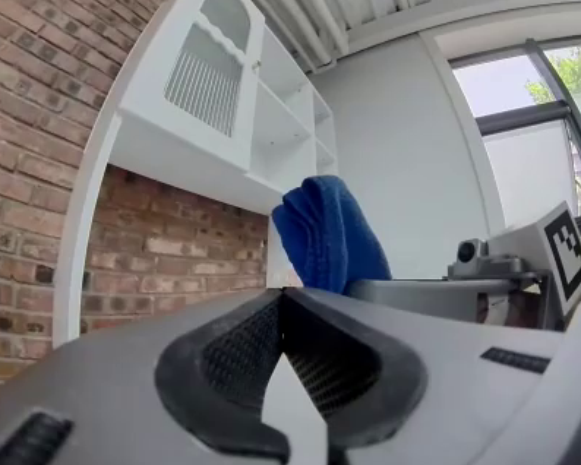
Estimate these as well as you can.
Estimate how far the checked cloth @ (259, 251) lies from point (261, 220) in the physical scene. I don't see any checked cloth in this image.
Where in the image do you see the cloth, and how far from the camera (in cm)? (327, 230), 12.2 centimetres
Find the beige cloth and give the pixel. I don't see the beige cloth anywhere in the frame.
Which is further into the scene, point (278, 123) or point (310, 67)? That's point (310, 67).
What's the depth of point (318, 59) in this frame? Around 132.1 centimetres.
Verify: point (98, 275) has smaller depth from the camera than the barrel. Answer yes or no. No barrel in view, so I can't say.
